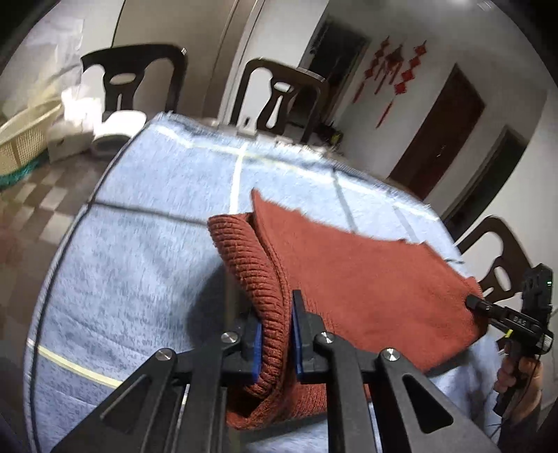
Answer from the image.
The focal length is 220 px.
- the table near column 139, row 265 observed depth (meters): 0.157
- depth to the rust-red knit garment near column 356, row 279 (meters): 0.212
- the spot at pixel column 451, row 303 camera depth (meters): 0.229
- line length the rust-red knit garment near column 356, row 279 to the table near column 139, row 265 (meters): 0.209
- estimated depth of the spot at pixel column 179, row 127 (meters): 0.302
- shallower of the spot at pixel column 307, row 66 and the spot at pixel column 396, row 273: spot at pixel column 396, row 273
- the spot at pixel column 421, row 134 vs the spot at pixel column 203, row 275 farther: spot at pixel column 421, row 134
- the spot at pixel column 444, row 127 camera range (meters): 1.758
